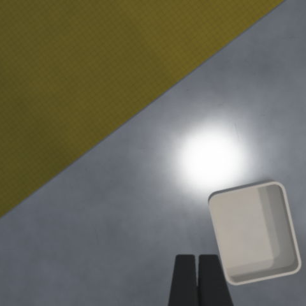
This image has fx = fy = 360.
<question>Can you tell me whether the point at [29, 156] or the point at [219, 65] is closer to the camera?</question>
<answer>The point at [219, 65]</answer>
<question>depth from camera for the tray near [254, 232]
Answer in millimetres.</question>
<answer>405 mm</answer>
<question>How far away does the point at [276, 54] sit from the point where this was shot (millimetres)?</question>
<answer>392 mm</answer>
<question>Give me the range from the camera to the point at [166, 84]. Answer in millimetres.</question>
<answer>1149 mm</answer>
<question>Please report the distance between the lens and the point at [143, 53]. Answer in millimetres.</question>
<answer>1150 mm</answer>
